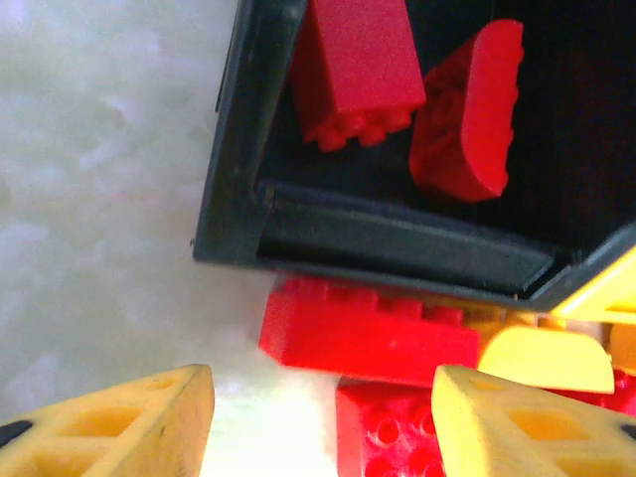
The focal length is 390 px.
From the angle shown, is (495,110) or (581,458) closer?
(581,458)

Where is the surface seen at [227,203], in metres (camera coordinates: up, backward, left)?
(0.008, -0.085, 0.020)

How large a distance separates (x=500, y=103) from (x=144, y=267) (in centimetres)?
12.8

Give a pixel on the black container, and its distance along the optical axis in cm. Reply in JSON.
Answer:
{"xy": [397, 243], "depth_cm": 10.8}

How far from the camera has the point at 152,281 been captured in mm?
121

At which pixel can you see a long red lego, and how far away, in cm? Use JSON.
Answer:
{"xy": [367, 333], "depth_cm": 11.1}

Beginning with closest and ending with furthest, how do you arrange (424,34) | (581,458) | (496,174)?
(581,458)
(496,174)
(424,34)

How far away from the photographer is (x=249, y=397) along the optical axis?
0.422 ft

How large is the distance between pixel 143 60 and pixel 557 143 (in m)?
0.141

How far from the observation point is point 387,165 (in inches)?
5.90

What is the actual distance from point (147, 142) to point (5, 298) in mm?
60

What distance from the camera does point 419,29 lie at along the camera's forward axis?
161 mm

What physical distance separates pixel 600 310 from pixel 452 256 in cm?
6.6

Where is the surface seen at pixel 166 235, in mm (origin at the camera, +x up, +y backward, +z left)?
(1, -124, 48)

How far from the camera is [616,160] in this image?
0.113 m

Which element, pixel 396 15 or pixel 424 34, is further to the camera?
pixel 424 34

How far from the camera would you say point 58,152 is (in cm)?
11.5

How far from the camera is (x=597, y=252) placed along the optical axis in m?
0.114

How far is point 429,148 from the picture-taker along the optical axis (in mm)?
142
